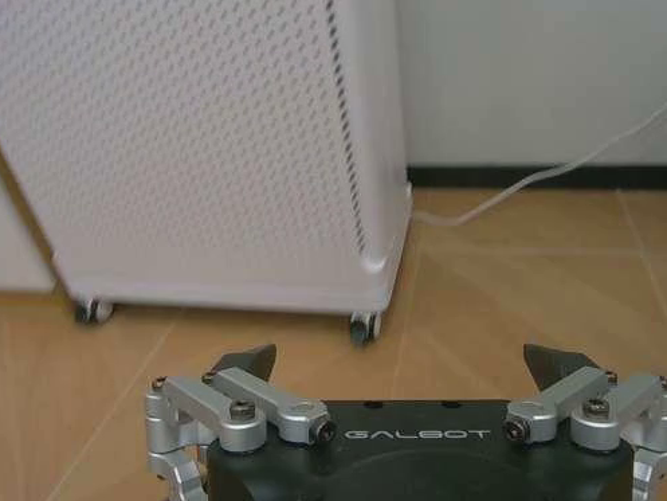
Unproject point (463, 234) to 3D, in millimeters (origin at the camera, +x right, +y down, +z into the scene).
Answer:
(260, -32, 1038)

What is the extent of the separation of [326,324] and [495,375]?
0.282 meters

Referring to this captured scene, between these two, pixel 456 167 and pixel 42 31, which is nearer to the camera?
pixel 42 31

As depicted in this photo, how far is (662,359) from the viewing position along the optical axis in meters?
0.726

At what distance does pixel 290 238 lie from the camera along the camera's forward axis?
2.467 ft

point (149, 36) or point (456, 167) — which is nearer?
point (149, 36)

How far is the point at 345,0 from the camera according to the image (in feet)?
1.804

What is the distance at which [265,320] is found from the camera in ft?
2.986

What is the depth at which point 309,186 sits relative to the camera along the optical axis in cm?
69.2

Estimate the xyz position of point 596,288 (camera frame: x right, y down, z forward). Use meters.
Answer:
(0.445, 0.064, 0.865)

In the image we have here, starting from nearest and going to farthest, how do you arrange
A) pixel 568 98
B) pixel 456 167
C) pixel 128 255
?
1. pixel 128 255
2. pixel 568 98
3. pixel 456 167

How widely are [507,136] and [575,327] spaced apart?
18.10 inches

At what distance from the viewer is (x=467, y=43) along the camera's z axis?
3.277ft

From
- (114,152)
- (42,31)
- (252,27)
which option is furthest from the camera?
(114,152)

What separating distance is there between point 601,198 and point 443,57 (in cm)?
44.7

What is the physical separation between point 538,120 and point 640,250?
0.326 meters

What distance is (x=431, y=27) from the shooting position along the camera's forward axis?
0.999 m

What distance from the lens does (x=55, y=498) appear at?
0.680 metres

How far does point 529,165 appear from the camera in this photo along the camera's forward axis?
1.103 m

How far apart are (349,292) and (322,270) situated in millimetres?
52

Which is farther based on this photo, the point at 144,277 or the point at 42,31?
the point at 144,277

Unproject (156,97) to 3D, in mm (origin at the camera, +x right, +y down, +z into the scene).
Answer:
(-219, -191, 668)

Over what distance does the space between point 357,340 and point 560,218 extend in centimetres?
52.4
